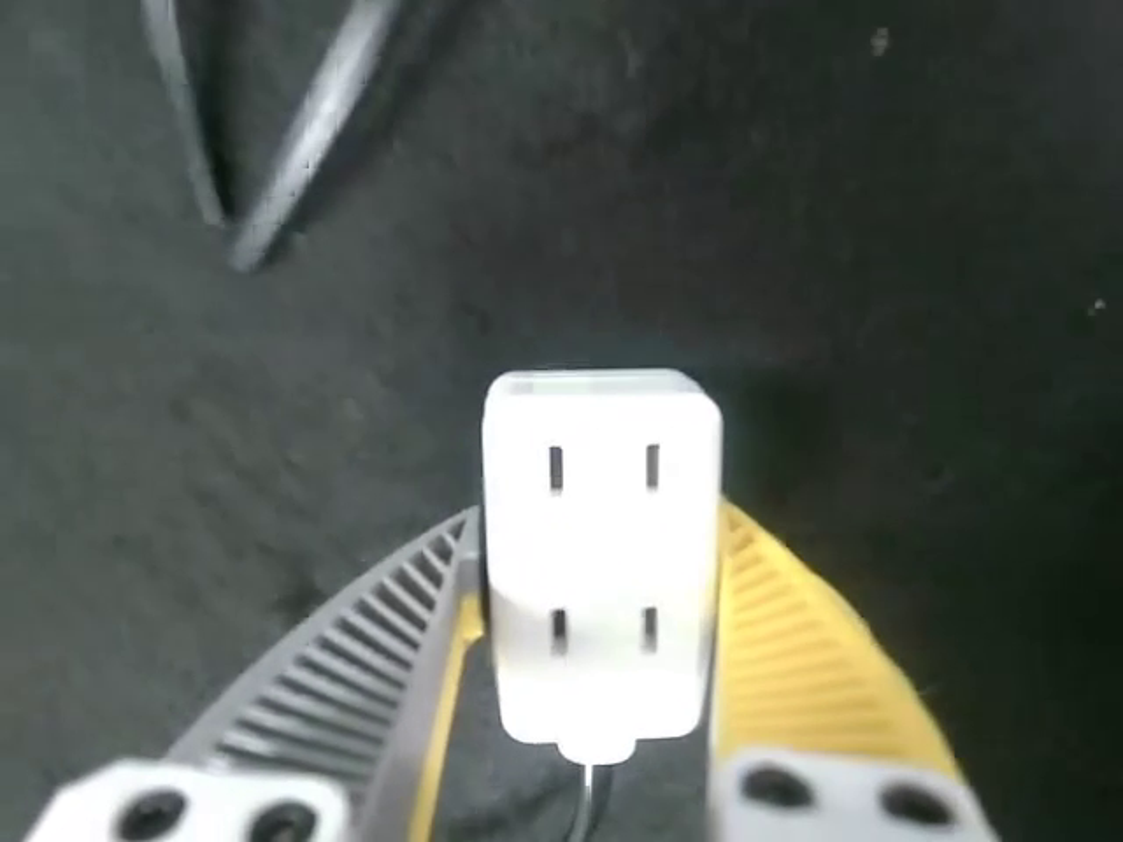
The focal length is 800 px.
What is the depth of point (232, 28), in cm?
11.9
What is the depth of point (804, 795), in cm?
6.8
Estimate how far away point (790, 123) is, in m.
0.115
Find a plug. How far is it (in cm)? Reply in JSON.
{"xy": [602, 460], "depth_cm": 9.9}
